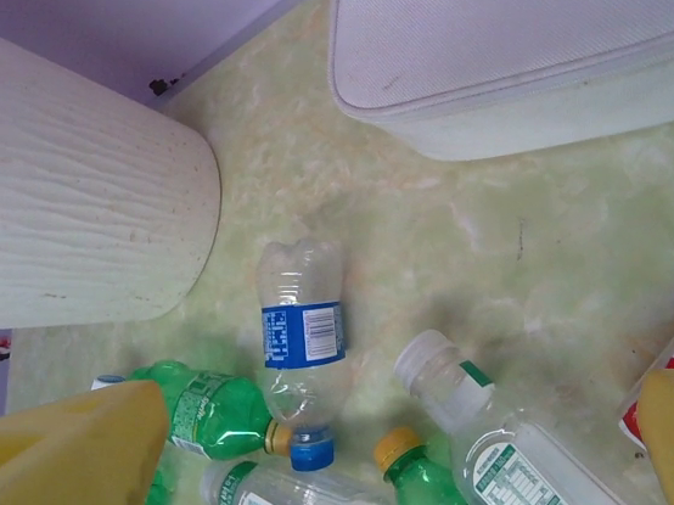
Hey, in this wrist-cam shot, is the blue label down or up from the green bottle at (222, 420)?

Up

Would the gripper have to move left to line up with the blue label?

Yes

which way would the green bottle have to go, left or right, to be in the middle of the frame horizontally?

Right

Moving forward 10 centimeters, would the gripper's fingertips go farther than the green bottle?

No

